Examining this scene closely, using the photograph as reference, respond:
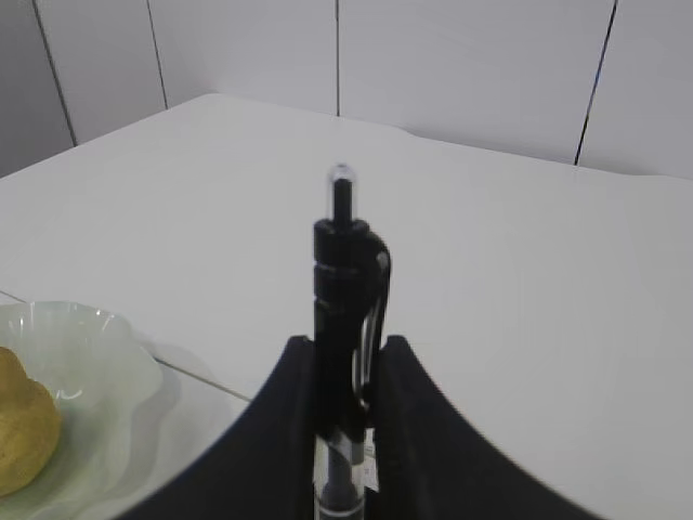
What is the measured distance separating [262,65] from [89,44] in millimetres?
444

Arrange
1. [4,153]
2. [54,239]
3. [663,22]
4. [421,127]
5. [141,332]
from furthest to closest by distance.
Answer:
1. [4,153]
2. [421,127]
3. [663,22]
4. [54,239]
5. [141,332]

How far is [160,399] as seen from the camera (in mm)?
410

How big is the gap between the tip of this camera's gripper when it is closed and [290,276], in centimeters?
43.0

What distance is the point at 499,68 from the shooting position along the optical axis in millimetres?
793

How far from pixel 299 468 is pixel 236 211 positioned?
1.991 ft

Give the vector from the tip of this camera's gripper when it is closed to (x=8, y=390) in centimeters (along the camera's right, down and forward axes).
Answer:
(-20.5, 6.7, 20.4)

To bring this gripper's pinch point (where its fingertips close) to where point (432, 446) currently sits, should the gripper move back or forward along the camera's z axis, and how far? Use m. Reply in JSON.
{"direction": "back", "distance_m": 0.046}

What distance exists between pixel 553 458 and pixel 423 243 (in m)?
0.28

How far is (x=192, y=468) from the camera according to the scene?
0.07 metres

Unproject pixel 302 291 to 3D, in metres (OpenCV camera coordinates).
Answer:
(-0.045, 0.052, 0.524)

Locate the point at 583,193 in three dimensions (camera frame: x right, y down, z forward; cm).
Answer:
(31.2, -6.0, 71.0)

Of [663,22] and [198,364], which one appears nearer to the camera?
[198,364]

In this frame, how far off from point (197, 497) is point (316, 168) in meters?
0.73

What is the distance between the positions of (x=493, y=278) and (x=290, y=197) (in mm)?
287

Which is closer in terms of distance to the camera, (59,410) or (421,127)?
(59,410)

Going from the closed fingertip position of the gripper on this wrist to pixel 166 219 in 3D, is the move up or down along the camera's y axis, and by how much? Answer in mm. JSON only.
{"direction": "up", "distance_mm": 49}

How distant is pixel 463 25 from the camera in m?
0.79

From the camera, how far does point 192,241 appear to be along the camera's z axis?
60.6cm

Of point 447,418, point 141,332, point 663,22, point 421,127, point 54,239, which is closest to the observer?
point 447,418

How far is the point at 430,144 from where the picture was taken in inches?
33.75

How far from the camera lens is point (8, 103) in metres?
1.19

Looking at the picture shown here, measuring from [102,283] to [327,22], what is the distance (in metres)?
0.57

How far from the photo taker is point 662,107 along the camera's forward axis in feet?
2.37

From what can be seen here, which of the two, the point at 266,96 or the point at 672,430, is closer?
the point at 672,430

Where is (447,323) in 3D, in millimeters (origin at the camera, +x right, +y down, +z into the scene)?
(91, 77, 486)

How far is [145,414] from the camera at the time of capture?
0.40m
